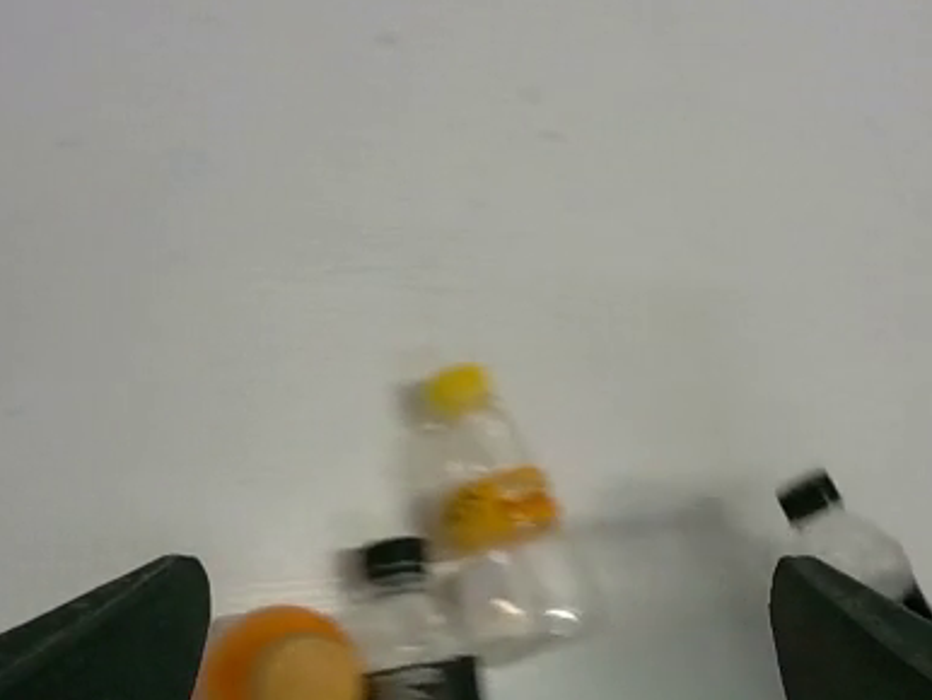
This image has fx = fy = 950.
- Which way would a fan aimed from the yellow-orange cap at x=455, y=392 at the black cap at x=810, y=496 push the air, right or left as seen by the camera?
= right
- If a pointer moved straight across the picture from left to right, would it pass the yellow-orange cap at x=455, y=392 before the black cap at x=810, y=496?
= yes
